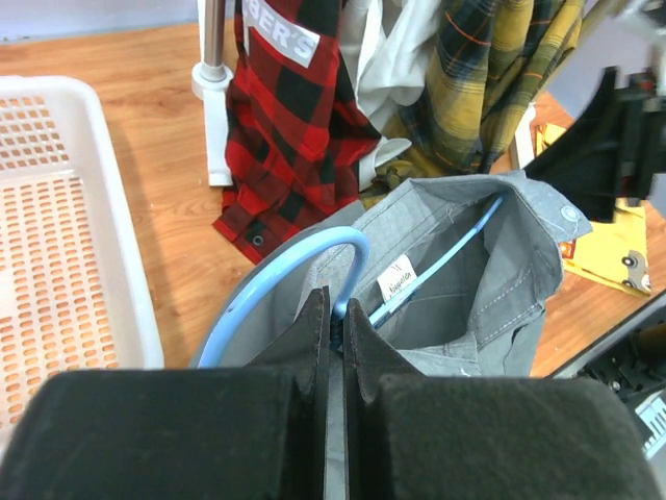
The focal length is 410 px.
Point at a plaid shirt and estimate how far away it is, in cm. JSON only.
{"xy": [299, 132], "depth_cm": 36.2}
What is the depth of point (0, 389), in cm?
36.0
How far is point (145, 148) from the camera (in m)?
0.52
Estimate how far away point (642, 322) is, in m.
0.57
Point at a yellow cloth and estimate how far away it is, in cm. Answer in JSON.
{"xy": [609, 255], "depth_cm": 60.2}
